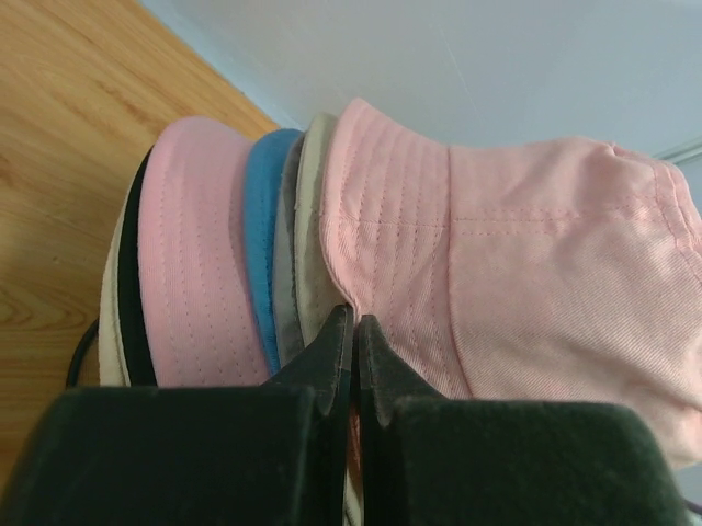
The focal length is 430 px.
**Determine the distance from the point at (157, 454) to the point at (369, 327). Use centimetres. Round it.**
9 centimetres

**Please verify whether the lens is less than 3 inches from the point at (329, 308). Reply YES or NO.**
NO

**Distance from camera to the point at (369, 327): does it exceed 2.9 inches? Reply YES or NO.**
YES

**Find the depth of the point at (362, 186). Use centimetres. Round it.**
17 centimetres

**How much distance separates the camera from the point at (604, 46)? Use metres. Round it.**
0.59 metres

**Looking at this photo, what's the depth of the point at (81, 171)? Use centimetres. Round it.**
28 centimetres

